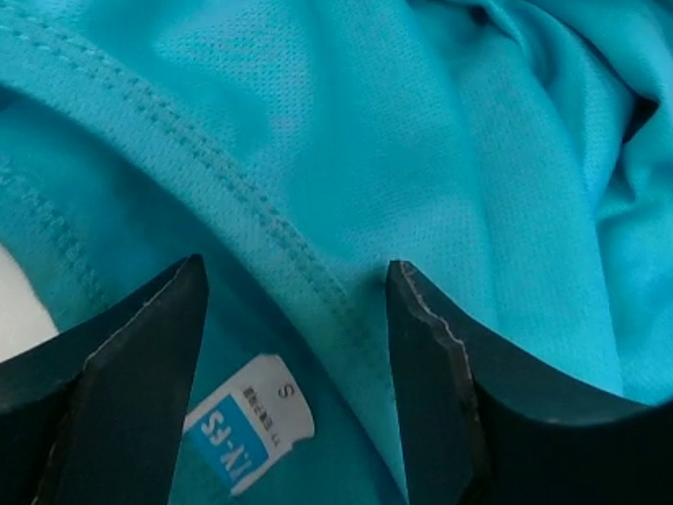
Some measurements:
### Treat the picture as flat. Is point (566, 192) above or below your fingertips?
Above.

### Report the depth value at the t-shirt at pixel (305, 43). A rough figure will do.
16 centimetres.

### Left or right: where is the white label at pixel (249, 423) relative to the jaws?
Left.

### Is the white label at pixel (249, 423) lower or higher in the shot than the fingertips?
Lower.

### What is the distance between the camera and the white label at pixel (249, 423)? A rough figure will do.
15 centimetres.

